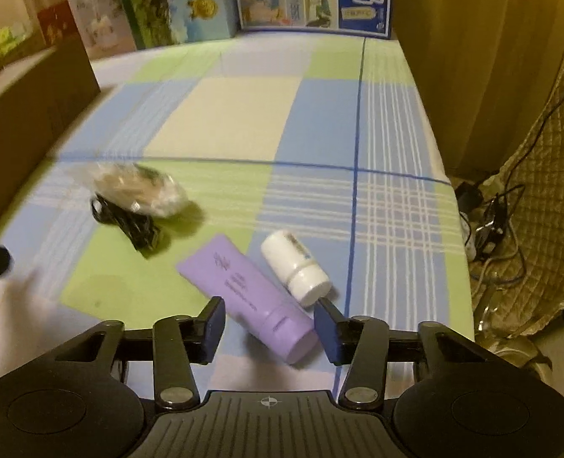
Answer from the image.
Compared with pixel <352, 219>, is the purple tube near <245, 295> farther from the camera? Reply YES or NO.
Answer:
NO.
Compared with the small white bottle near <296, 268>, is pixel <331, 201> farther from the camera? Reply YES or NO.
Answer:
YES.
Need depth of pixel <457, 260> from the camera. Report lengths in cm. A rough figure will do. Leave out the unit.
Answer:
21
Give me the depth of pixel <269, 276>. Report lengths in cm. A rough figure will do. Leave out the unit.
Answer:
22
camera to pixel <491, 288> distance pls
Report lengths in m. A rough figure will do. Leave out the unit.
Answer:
0.36
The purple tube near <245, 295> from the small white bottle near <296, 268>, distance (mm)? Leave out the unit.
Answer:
35
